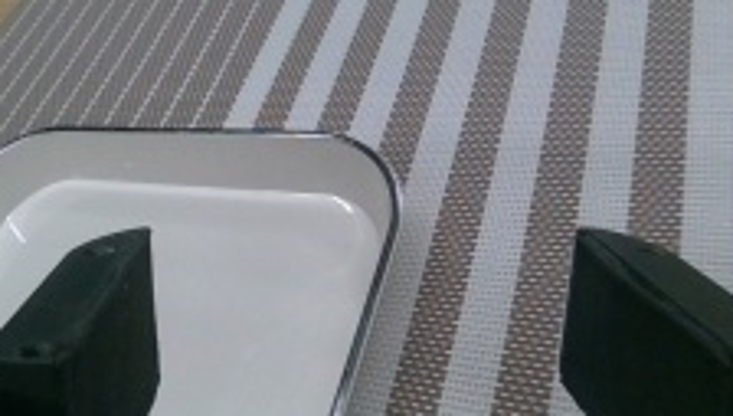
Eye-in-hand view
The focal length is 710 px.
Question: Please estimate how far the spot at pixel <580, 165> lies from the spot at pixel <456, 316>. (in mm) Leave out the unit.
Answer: 52

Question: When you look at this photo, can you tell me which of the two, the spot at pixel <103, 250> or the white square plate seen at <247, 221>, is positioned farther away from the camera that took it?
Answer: white square plate seen at <247, 221>

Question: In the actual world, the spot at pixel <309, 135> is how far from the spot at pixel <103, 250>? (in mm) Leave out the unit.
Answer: 108

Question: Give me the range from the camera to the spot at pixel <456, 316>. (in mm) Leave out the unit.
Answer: 169

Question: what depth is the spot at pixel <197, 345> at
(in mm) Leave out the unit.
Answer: 181

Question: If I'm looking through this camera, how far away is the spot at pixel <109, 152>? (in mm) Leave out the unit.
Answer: 221

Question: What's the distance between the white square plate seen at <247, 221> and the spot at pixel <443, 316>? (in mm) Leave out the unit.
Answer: 67

